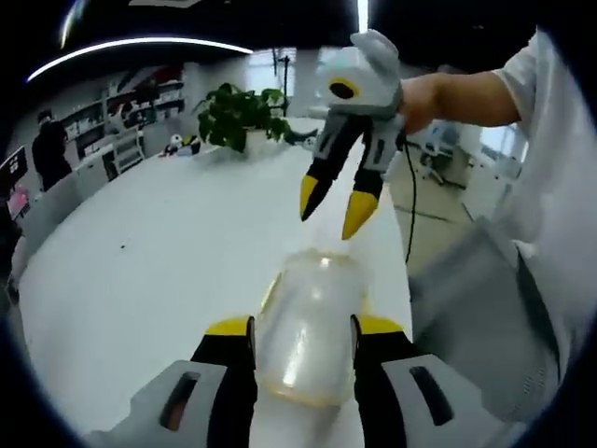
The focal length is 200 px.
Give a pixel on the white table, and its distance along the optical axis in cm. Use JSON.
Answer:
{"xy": [140, 271], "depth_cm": 27.5}

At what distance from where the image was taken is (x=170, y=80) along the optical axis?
3209 millimetres

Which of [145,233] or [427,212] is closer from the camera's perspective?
[145,233]

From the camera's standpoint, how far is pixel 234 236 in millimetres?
376

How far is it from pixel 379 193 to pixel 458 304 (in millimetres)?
221

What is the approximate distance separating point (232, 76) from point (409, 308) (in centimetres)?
620.2

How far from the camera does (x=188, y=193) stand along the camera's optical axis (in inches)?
19.74

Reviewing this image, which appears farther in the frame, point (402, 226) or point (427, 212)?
point (427, 212)

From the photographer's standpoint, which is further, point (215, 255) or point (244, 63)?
point (244, 63)

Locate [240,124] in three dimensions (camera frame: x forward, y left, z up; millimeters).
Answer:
(611, 223, 352)

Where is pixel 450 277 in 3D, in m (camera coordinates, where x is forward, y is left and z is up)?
(0.244, -0.233, -0.085)

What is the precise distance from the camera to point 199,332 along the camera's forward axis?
215 millimetres

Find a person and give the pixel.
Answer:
(466, 308)

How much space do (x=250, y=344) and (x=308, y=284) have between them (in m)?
0.23

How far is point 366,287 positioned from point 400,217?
1827 millimetres

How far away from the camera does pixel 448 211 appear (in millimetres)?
2079

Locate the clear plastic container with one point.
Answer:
(309, 317)

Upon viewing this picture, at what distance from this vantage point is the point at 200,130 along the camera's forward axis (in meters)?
0.59

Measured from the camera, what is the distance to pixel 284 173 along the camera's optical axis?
0.62 m

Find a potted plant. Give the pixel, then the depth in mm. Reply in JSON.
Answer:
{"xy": [233, 112], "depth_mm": 573}

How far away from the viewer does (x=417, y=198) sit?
225.0 centimetres
